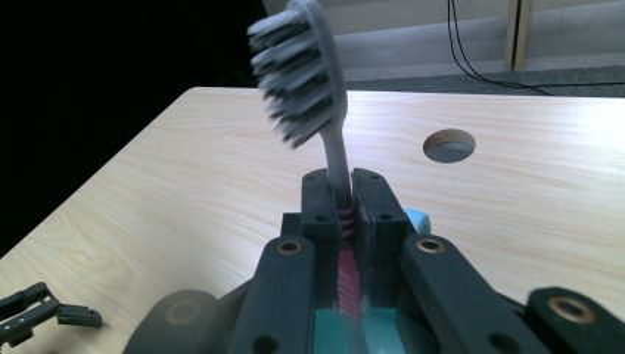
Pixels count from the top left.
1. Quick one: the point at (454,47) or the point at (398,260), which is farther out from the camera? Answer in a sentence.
Looking at the point at (398,260) and the point at (454,47), the one further back is the point at (454,47).
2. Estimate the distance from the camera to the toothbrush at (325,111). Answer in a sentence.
The toothbrush at (325,111) has a depth from the camera of 8.1 cm.
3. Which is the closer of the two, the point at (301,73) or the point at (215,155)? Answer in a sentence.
Looking at the point at (301,73) and the point at (215,155), the camera sits closer to the point at (301,73).
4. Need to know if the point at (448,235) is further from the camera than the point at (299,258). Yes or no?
Yes.
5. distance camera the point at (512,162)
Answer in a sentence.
In this image, the depth of the point at (512,162) is roughly 28.7 cm.
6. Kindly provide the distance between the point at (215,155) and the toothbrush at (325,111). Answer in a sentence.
Going straight from the point at (215,155) to the toothbrush at (325,111) covers 41.3 cm.
